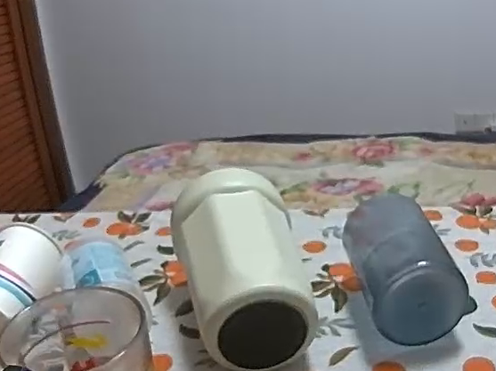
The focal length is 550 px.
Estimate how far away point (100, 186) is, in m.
1.35
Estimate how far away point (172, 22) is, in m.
2.20
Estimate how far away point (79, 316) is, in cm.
23.5
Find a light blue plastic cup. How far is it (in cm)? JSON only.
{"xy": [96, 264], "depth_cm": 35.9}
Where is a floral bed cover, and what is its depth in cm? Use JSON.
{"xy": [459, 162], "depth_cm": 130.7}
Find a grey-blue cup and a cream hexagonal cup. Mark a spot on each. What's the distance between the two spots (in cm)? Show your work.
Grey-blue cup: at (405, 282), depth ~ 31.4 cm
Cream hexagonal cup: at (243, 278), depth ~ 30.4 cm
Gap in the image plane ~ 9.5 cm
Depth gap = 31.4 - 30.4 = 1.0 cm
Straight-line distance = sqrt(gap in the image plane**2 + depth gap**2) = sqrt(9.5**2 + 1.0**2) = 9.6 cm
